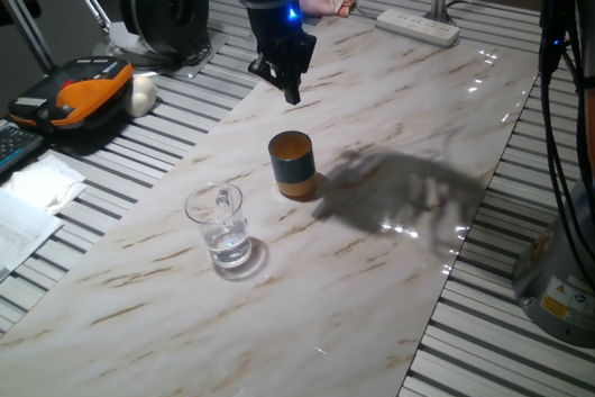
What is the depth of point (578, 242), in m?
0.67
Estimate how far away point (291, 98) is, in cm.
82.7
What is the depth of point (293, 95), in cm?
82.2
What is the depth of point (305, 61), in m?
0.81
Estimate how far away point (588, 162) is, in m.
0.53
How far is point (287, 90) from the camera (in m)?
0.81
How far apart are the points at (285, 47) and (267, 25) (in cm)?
4.9
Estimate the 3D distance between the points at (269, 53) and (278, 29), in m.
0.04
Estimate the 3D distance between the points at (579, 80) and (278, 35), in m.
0.41
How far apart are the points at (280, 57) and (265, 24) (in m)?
0.06
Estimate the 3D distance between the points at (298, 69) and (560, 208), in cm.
44.0
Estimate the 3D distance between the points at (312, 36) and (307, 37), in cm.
0.9
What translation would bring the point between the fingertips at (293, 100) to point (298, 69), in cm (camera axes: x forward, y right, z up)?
-3.9, 1.2, 4.1
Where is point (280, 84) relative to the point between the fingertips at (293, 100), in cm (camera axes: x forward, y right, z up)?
-5.7, -1.3, 1.3
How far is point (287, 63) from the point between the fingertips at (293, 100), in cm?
8.0
